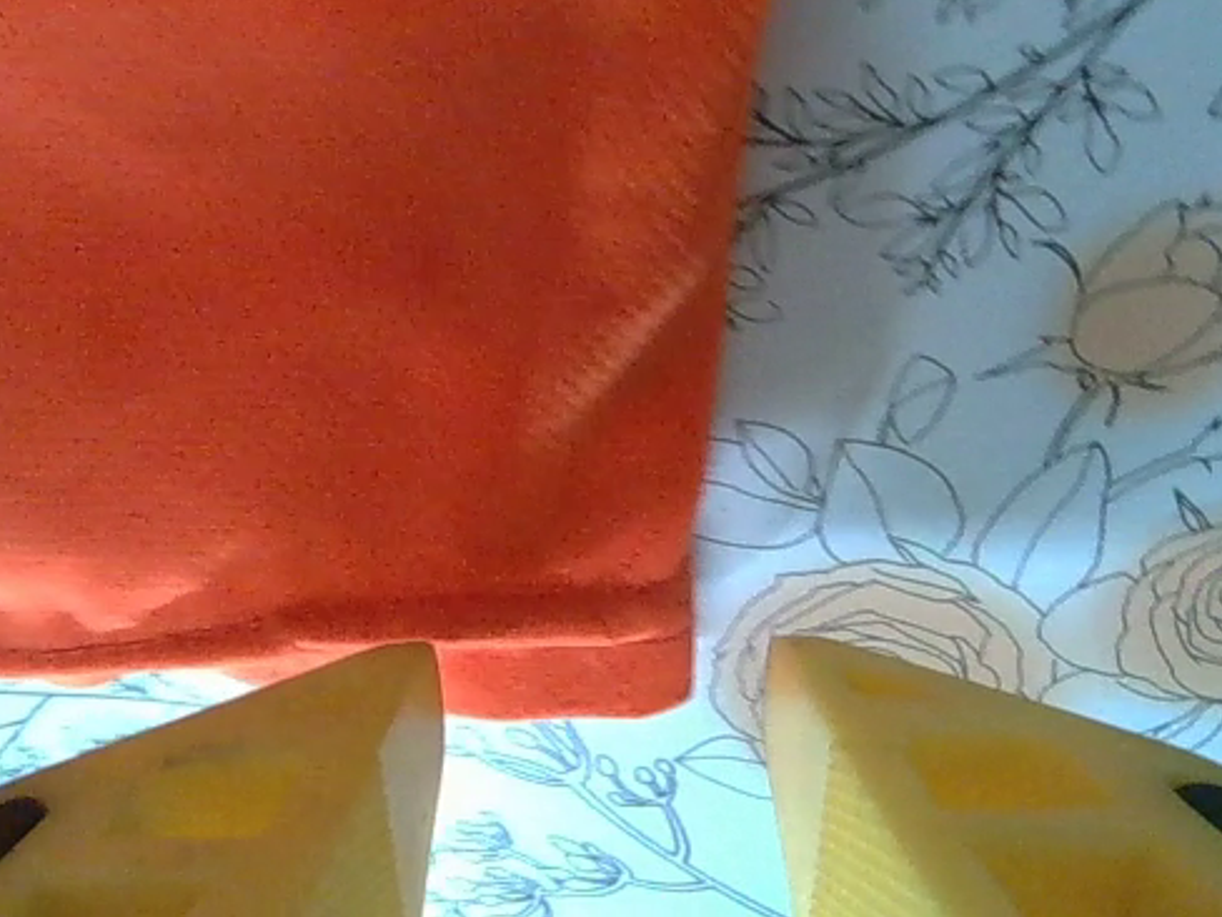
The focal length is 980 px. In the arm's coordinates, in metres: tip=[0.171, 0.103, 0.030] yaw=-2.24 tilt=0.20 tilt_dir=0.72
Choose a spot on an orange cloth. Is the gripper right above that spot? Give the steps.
Orange cloth: pixel (266, 78)
Where the gripper would land: (628, 593)
Gap right in the image: about -0.035 m
Gap up in the image: about 0.054 m
Image right, in the arm's axes = (cos(yaw), sin(yaw)) = (cos(-2.24), sin(-2.24)) = (-0.620, -0.784)
Image up, in the arm's axes = (-sin(yaw), cos(yaw)) = (0.784, -0.620)
Move = gap right * image right + gap up * image up = -0.035 * (-0.620, -0.784) + 0.054 * (0.784, -0.620) = (0.064, -0.006) m
Goal = tip + move = (0.171, 0.103) + (0.064, -0.006) = (0.235, 0.097) m
Length of the move = sqrt(0.064^2 + (-0.006)^2) = 0.064 m
Lined up (within 0.02 m)? 0.064 >= 0.02, so no
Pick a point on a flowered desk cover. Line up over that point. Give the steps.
Flowered desk cover: pixel (1050, 429)
Where the gripper would land: (628, 593)
Gap right in the image: about 0.042 m
Gap up in the image: about 0.019 m
Image right, in the arm's axes = (cos(yaw), sin(yaw)) = (cos(-2.24), sin(-2.24)) = (-0.620, -0.784)
Image up, in the arm's axes = (-sin(yaw), cos(yaw)) = (0.784, -0.620)
Move = gap right * image right + gap up * image up = 0.042 * (-0.620, -0.784) + 0.019 * (0.784, -0.620) = (-0.011, -0.045) m
Goal = tip + move = (0.171, 0.103) + (-0.011, -0.045) = (0.160, 0.058) m
Length of the move = sqrt((-0.011)^2 + (-0.045)^2) = 0.046 m
Already lined up (within 0.02 m)? 0.046 >= 0.02, so no
